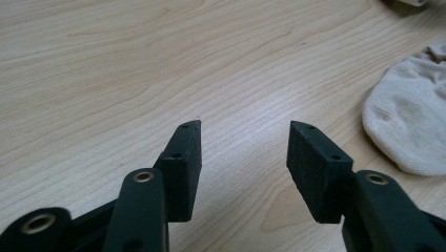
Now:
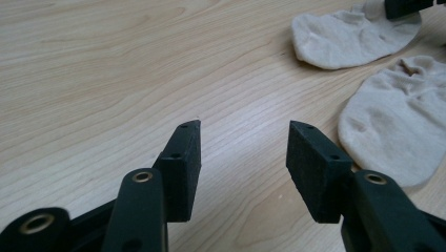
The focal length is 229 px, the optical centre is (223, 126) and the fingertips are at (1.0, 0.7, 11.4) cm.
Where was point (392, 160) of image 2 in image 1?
[420, 148]
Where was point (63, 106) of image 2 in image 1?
[92, 96]
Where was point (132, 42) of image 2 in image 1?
[153, 34]
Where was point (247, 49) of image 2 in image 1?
[267, 39]
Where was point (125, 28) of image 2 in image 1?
[147, 21]
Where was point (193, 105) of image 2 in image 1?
[215, 94]
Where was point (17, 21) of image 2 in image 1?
[45, 16]
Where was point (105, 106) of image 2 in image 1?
[131, 96]
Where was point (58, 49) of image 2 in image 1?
[84, 42]
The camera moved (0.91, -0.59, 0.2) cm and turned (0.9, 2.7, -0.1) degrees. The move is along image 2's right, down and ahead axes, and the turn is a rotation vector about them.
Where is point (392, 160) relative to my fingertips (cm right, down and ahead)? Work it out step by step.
Same point in image 1: (420, 148)
Lens distortion: small
Corrected for the turn = (420, 148) rotated by (-0.9, -2.7, 0.1) degrees = (402, 151)
Disparity in x = 402 - 392 = 10 px
Pixels from centre = 402 - 223 = 179 px
Depth = (focal length × move right - pixels from centre × move ahead) / disparity = (229 × 0.91 - 179 × 0.2) / 10 = (208.39 - 35.8) / 10 = 172.59 / 10 = 17.3 cm
Right of the camera ≈ 13.0 cm
Down from the camera ≈ 2.6 cm
Offset = (right, down, depth) - fingertips = (13.0, 2.6, 17.3) - (1.0, 0.7, 11.4) = (12.0, 1.9, 5.9) cm
Between the fingers? no
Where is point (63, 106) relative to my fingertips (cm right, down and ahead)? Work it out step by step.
Same point in image 1: (92, 96)
Lens distortion: small
Corrected for the turn = (92, 96) rotated by (-0.9, -2.7, 0.1) degrees = (78, 99)
Disparity in x = 78 - 63 = 15 px
Pixels from centre = 78 - 223 = -145 px
Depth = (focal length × move right - pixels from centre × move ahead) / disparity = (229 × 0.91 - (-145) × 0.2) / 15 = (208.39 - (-29)) / 15 = 237.39 / 15 = 15.8 cm
Right of the camera = (x - centre x) × depth / focal length = (63 - 223) × 15.8 / 229 = -11.0 cm
Down from the camera = (y - centre y) × depth / focal length = (106 - 126) × 15.8 / 229 = -1.4 cm
Offset = (right, down, depth) - fingertips = (-11.0, -1.4, 15.8) - (1.0, 0.7, 11.4) = (-12.0, -2.1, 4.4) cm
Between the fingers? no
